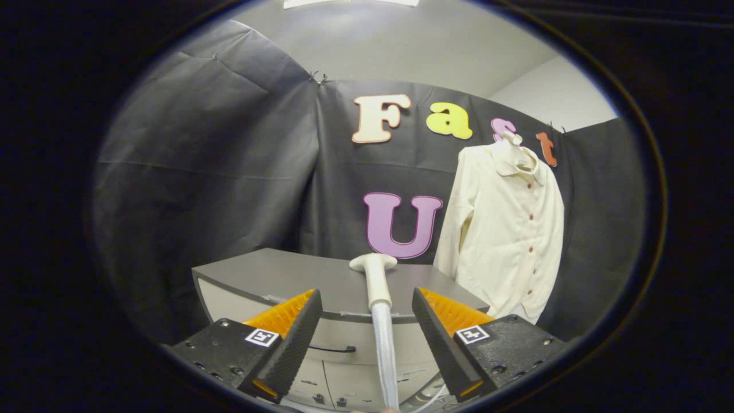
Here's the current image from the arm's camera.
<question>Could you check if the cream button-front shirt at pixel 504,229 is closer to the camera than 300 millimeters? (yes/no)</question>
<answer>no</answer>
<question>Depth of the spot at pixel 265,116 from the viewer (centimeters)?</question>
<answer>49.8 centimeters</answer>
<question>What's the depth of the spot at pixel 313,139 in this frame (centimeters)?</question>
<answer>69.8 centimeters</answer>
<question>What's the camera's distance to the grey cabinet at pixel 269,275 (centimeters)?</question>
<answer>31.0 centimeters</answer>
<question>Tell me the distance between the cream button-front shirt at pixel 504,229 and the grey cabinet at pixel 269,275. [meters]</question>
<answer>0.539 meters</answer>
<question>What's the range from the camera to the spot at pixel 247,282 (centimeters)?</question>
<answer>24.9 centimeters</answer>
